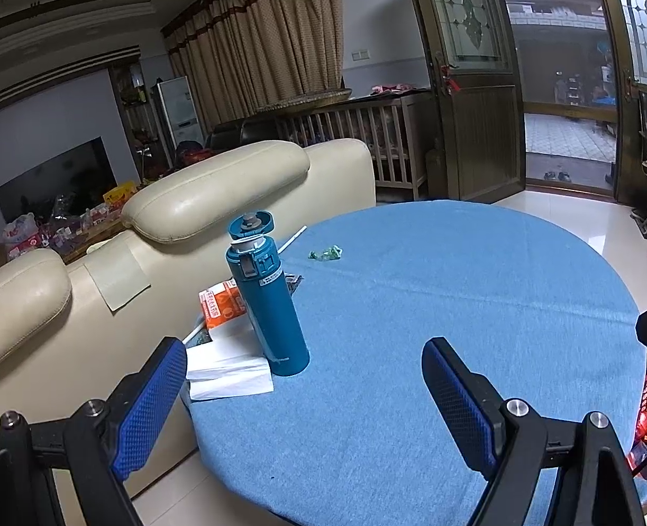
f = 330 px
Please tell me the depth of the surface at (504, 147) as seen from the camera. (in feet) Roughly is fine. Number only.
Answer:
7
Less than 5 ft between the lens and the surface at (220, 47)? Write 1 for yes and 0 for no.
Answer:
0
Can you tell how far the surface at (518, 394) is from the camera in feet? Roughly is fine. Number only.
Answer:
1
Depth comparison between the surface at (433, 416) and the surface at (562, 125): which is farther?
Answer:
surface at (562, 125)
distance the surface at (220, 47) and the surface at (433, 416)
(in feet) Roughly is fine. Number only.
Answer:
14
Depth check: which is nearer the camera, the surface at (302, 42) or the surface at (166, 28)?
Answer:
surface at (302, 42)
